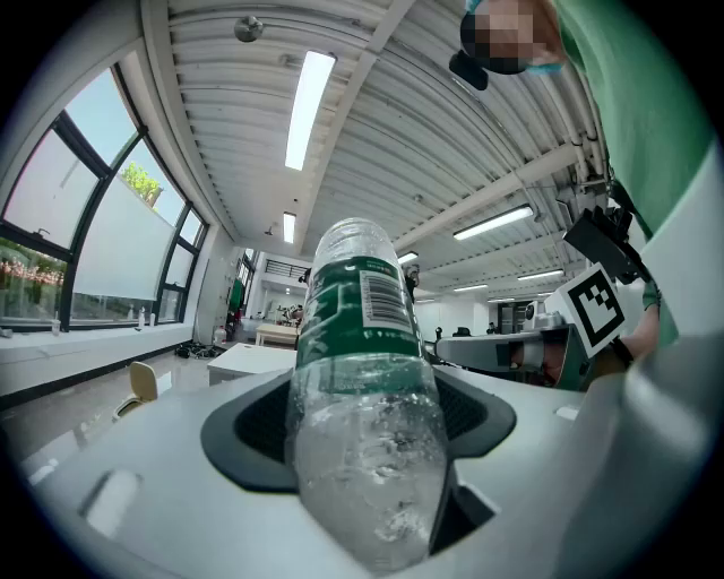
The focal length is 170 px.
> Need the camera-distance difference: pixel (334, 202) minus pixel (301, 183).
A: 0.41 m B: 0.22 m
A
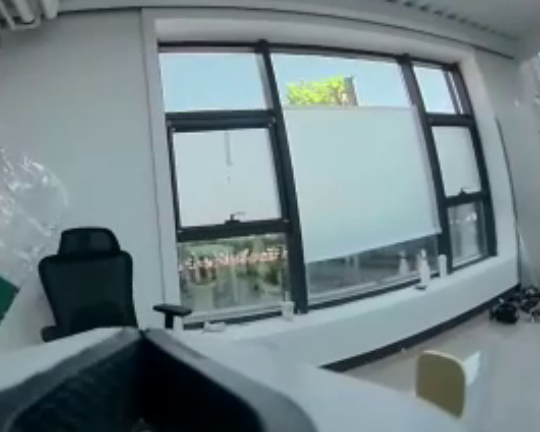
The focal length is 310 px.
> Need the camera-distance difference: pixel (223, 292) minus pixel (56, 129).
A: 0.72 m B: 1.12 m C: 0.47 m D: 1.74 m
A
